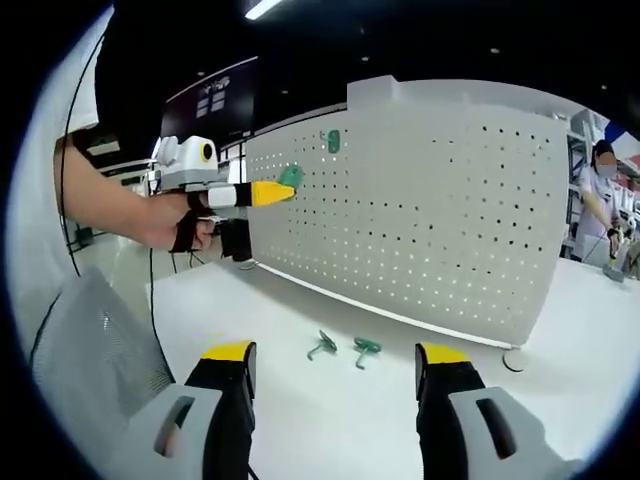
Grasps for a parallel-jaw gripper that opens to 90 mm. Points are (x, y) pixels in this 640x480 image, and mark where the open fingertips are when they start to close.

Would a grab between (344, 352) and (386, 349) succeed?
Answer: No

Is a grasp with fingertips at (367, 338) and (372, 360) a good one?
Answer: Yes

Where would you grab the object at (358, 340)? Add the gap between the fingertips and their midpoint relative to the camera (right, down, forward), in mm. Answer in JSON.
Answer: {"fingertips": [[361, 333], [374, 364]], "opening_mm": 71, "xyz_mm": [55, 156, 296]}

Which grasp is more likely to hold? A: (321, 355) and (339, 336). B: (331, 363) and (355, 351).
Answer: A

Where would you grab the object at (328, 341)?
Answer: [[319, 352], [334, 335]]

